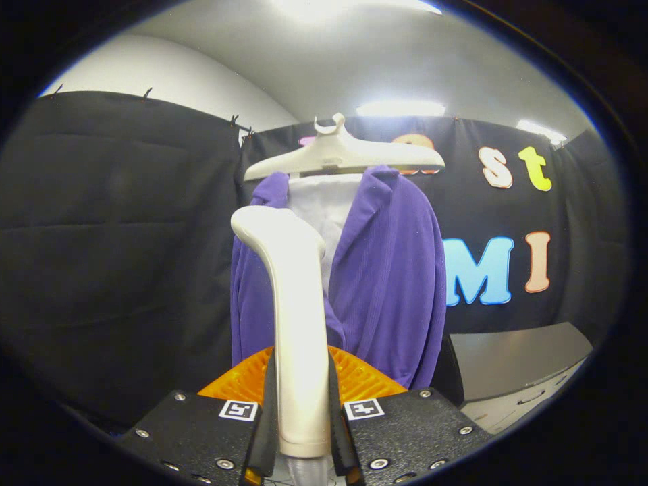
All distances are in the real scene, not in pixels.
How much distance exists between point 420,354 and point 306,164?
0.419 m

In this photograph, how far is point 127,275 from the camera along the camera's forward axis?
493mm

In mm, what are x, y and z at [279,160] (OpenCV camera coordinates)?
(-85, -190, 406)

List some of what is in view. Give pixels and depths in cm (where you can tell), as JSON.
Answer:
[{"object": "garment steamer", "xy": [293, 304], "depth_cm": 12.3}, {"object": "white panel", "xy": [327, 202], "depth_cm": 34.5}, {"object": "white hanger", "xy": [344, 154]}, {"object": "purple garment", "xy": [388, 283], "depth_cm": 29.9}]

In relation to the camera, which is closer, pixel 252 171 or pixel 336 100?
pixel 252 171

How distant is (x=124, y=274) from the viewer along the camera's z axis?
0.480 metres

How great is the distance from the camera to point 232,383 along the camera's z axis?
3.13 inches

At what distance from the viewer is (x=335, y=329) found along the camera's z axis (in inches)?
11.32

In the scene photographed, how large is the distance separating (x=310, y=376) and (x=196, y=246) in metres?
0.860

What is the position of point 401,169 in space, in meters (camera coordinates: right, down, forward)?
(0.130, -0.137, 0.329)

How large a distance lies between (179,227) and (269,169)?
538mm

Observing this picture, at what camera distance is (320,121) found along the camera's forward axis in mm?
939

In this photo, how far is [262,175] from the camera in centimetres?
41.2

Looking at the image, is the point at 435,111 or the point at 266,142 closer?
the point at 266,142

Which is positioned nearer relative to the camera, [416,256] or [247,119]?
[416,256]

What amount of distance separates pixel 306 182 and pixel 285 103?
2988mm

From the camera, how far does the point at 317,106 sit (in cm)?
254.4

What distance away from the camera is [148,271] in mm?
569
